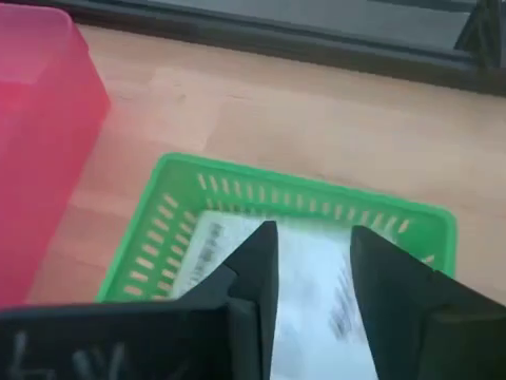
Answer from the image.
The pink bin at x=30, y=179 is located 7.4 in from the end effector's fingertips.
